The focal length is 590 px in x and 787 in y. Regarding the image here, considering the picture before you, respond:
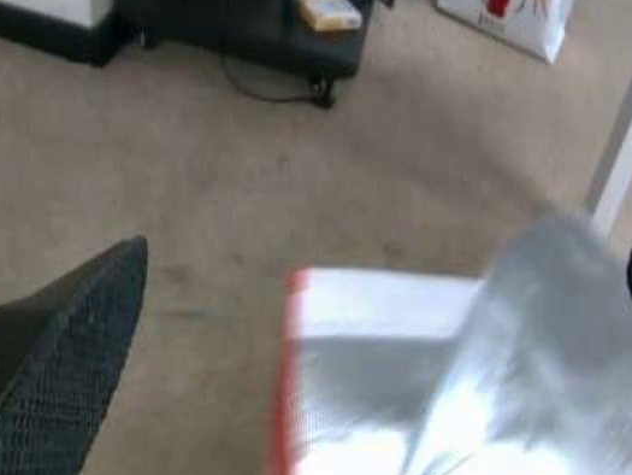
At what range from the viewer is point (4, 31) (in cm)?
94.8

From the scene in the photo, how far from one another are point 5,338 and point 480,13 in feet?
4.484

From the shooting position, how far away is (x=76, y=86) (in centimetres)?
90.6

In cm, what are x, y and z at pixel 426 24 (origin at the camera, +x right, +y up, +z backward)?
(25.0, 35.8, -130.7)

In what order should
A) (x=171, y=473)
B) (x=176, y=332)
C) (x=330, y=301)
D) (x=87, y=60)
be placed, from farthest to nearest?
(x=87, y=60) > (x=176, y=332) > (x=171, y=473) > (x=330, y=301)

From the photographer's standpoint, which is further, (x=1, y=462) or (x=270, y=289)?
(x=270, y=289)

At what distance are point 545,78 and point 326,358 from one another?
1.124 meters

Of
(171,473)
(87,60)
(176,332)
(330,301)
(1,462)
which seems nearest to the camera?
(1,462)

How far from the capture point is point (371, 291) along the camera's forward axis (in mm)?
262

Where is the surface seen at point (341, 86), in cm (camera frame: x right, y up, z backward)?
(4.6, 20.2, -104.9)

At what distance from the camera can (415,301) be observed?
267 mm

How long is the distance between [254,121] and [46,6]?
0.353 meters

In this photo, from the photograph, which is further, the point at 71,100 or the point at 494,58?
the point at 494,58

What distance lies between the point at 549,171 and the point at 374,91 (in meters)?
0.323

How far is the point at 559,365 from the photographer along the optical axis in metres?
0.333

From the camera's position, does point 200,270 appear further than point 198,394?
Yes

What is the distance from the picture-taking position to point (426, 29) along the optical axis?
129.7 cm

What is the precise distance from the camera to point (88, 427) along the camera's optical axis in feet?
0.312

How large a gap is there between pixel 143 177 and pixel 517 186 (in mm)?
575

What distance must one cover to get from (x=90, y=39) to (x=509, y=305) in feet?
2.680

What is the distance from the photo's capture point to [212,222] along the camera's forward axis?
0.754 meters

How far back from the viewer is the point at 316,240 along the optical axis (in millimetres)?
767

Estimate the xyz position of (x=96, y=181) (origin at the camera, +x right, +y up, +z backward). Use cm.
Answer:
(-28.5, 5.4, -76.9)
